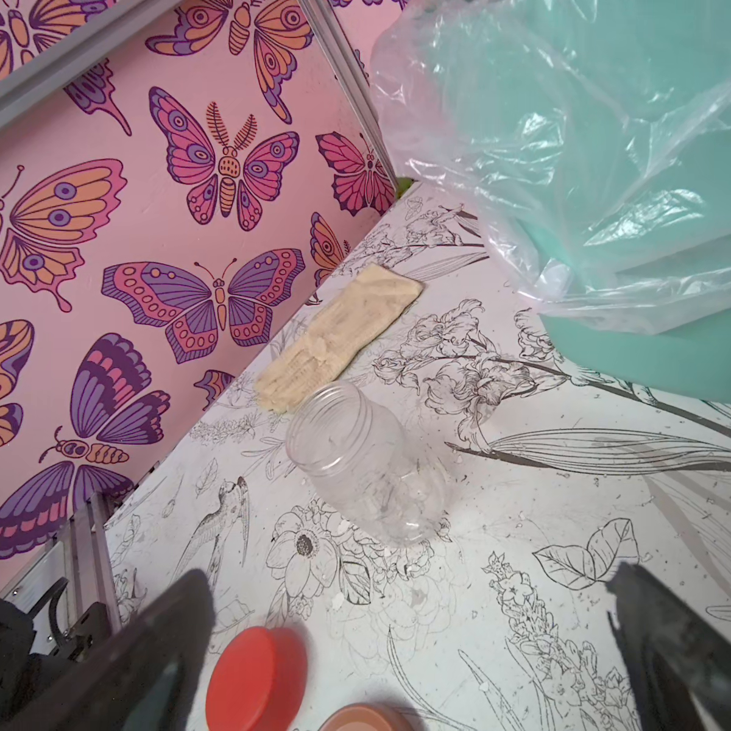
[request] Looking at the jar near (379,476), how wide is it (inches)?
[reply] 2.6 inches
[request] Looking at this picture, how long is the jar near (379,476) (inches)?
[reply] 5.5 inches
